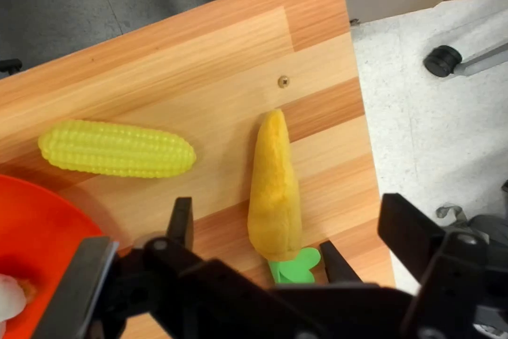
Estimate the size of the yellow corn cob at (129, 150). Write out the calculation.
Actual span ≈ 9.2 cm
Edge pixels: (38, 141), (195, 157)
Span in pixels = √((195 - 38)² + (157 - 141)²) = 158 px
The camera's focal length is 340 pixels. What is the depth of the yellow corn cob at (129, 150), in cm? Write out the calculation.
Depth = focal length × actual span / span in pixels = 340 × 9.2 / 158 = 19.8 cm
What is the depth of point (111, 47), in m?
0.21
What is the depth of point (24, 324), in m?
0.25
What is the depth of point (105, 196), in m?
0.24
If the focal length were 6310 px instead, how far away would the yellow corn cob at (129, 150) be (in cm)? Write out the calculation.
Depth = focal length × actual span / span in pixels = 6310 × 9.2 / 158 = 367.4 cm
